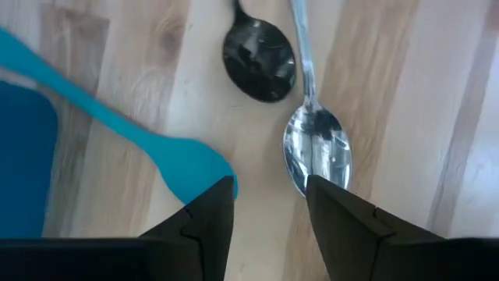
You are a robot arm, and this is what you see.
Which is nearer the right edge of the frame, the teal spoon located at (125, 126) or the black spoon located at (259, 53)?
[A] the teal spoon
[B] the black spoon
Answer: [B] the black spoon
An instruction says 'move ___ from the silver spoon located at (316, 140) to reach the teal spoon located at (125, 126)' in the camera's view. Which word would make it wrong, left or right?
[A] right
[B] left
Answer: [A] right
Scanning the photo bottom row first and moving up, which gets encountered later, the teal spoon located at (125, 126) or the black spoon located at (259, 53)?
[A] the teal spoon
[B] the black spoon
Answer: [B] the black spoon
